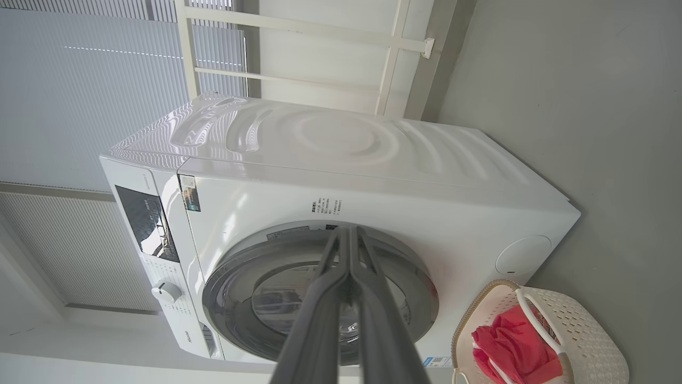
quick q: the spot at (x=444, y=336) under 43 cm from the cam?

No

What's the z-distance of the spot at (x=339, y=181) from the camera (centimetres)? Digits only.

44.1

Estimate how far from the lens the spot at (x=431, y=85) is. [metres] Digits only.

1.168

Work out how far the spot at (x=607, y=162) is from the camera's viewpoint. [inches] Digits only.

17.9

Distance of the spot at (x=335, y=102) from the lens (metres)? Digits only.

1.311

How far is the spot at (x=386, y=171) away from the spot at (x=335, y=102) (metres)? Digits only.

0.955

